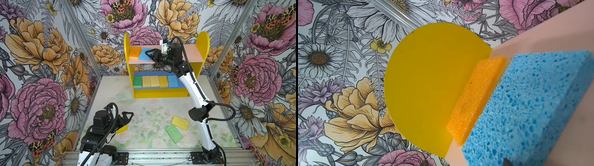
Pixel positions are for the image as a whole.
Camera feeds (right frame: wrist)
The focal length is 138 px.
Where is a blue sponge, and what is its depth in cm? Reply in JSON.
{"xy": [527, 102], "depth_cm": 10.8}
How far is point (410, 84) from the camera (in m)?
0.196
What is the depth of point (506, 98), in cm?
13.1
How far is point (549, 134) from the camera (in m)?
0.089
